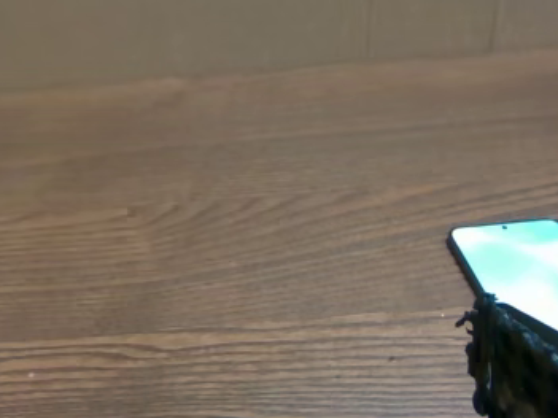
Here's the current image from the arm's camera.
TCP lateral offset to the phone:
18.0cm to the right
camera-to-phone distance:
31.0cm
